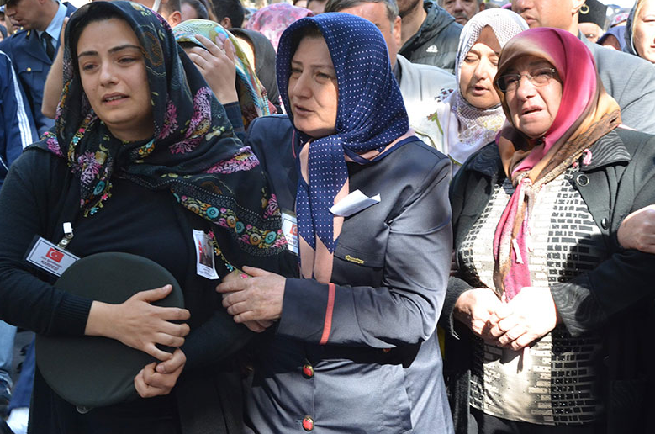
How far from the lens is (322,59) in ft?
8.50

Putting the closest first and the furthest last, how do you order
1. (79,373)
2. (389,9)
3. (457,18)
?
(79,373)
(389,9)
(457,18)

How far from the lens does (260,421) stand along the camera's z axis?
259cm

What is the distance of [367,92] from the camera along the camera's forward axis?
8.33 ft

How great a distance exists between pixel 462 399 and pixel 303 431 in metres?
0.75

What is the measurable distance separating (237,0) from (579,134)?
5.64m

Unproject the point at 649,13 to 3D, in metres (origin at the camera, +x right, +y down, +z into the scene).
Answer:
(2.24, -1.42, 5.79)

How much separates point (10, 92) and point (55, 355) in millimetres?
3778

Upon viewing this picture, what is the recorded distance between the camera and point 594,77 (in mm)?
2914

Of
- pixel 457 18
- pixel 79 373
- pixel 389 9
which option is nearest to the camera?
pixel 79 373

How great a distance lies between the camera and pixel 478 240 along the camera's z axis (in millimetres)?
2977

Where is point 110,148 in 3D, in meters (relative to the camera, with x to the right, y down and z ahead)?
(-0.63, -0.20, 2.37)

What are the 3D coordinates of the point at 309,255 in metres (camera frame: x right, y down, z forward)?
(-0.06, 0.12, 2.53)

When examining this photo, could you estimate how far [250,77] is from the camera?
3.56 meters

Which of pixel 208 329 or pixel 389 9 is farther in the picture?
pixel 389 9

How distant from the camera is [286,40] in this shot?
270cm

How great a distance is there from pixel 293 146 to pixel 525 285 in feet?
3.06

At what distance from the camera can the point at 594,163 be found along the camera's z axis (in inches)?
110

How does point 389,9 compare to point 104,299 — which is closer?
point 104,299

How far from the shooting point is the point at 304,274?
8.36ft

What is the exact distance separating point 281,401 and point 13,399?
155 centimetres

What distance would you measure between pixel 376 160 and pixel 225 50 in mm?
1186

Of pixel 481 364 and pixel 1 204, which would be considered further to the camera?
pixel 481 364
